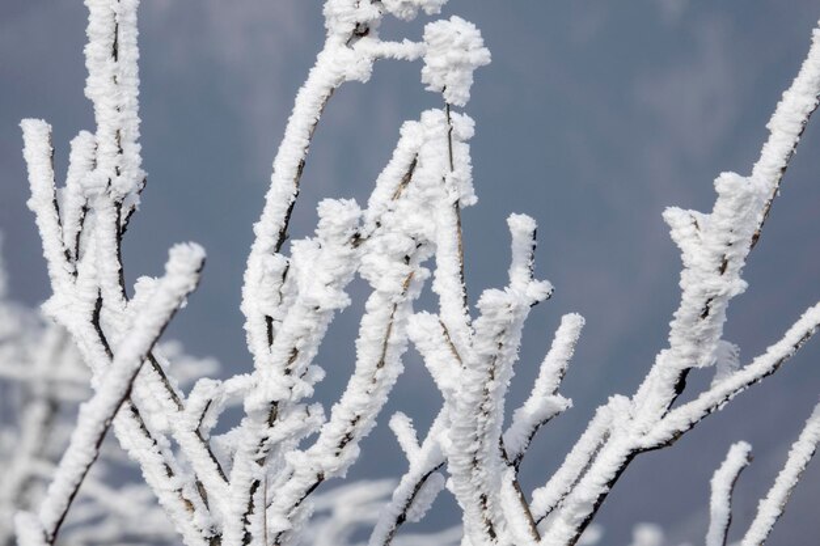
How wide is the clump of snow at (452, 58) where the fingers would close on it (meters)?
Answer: About 0.031 m, judging by the image.
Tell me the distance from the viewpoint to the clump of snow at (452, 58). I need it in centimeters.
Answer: Close to 50.9 cm.
